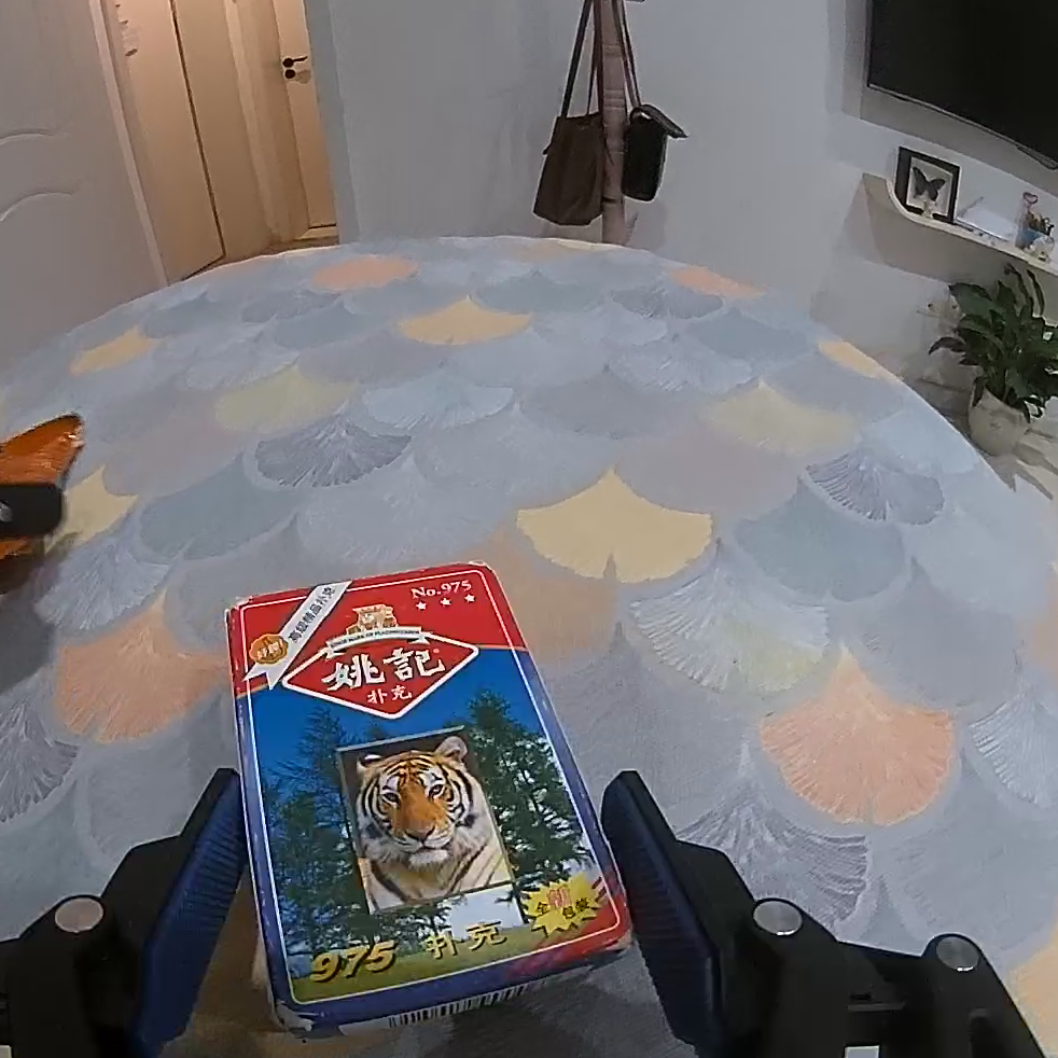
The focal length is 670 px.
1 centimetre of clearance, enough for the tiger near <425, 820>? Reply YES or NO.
NO
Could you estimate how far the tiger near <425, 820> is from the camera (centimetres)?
10.1 centimetres
